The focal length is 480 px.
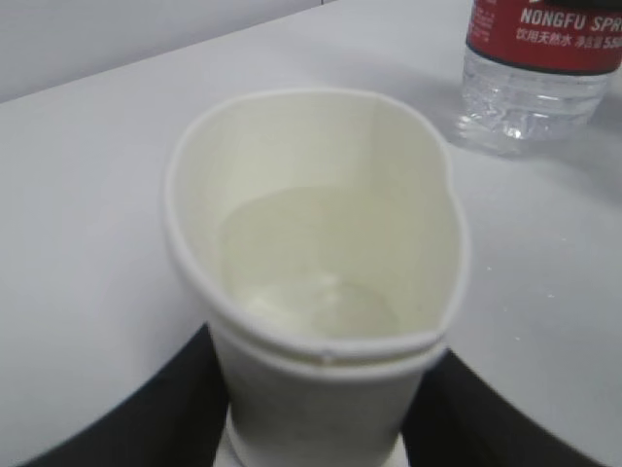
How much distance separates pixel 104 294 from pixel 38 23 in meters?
0.255

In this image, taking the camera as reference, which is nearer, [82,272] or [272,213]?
[272,213]

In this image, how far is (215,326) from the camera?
0.110 meters

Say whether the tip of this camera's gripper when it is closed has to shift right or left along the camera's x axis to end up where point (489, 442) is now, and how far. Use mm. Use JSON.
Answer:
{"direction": "right", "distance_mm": 24}

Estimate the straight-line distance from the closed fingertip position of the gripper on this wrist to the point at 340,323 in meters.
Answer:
0.032

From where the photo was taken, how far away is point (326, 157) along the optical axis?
0.126 meters

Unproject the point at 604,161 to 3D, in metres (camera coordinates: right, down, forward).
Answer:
(0.145, -0.028, 0.239)

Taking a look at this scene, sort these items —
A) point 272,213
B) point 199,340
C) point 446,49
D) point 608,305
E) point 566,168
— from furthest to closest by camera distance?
point 446,49, point 566,168, point 608,305, point 272,213, point 199,340

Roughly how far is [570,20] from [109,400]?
0.747ft

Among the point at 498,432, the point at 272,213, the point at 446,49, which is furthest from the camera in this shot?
the point at 446,49

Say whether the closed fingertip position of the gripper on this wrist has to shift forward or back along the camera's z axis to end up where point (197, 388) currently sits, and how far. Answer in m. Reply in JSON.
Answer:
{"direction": "back", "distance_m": 0.032}

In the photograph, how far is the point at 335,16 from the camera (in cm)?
43.7

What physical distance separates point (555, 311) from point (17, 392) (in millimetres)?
180

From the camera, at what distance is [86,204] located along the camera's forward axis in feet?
0.748

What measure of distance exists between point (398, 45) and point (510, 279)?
0.247 metres

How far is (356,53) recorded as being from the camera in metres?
0.364

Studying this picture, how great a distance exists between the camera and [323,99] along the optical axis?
0.381ft

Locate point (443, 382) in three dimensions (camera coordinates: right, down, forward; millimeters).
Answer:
(25, 31, 89)

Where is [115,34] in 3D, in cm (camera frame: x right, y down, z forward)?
(-15.2, -14.2, 37.5)

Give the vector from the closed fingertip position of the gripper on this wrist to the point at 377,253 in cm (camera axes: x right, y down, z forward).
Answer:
(1.8, -2.1, 2.2)

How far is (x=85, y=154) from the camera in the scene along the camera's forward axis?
0.265 m

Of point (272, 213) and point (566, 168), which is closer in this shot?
point (272, 213)

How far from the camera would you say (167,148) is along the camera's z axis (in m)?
0.265

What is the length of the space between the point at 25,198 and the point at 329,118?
18.3cm

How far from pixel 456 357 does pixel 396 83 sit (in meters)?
0.252

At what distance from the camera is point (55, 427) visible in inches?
5.61
